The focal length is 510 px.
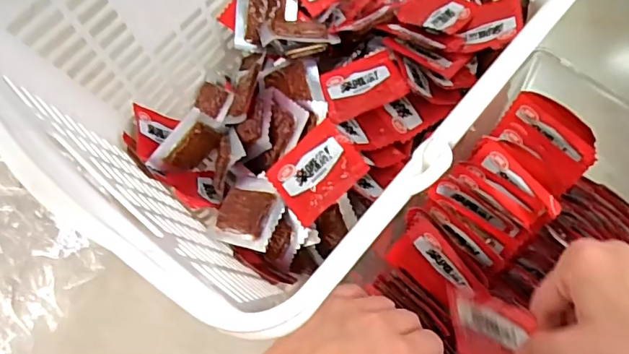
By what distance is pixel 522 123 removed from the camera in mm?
400

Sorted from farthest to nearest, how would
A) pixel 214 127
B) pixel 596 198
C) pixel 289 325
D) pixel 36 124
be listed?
pixel 214 127 → pixel 596 198 → pixel 36 124 → pixel 289 325

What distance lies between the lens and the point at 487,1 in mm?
497

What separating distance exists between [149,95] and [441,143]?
1.075 ft

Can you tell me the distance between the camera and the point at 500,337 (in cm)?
32.4

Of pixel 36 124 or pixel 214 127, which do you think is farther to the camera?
pixel 214 127

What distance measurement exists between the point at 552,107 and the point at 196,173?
0.327 metres

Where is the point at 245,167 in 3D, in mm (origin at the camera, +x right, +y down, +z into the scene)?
(-62, -8, 460)

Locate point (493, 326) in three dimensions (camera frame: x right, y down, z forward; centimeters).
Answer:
(11.5, 9.6, 32.9)

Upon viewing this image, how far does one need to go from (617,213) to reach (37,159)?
1.380 ft

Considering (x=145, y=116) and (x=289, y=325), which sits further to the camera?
(x=145, y=116)

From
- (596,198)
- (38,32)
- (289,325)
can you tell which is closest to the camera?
(289,325)

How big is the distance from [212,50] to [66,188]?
28.4 cm

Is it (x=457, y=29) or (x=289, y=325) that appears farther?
(x=457, y=29)

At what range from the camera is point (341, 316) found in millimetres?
290

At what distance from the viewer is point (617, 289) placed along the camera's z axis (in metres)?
0.246

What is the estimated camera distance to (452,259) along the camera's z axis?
369 millimetres

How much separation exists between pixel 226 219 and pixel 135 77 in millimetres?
160

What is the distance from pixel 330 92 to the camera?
1.508 feet

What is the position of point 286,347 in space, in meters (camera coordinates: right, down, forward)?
(-0.015, 0.090, 0.271)

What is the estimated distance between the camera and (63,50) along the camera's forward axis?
397mm

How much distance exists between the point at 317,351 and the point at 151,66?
1.047 ft

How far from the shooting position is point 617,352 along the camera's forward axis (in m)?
0.237
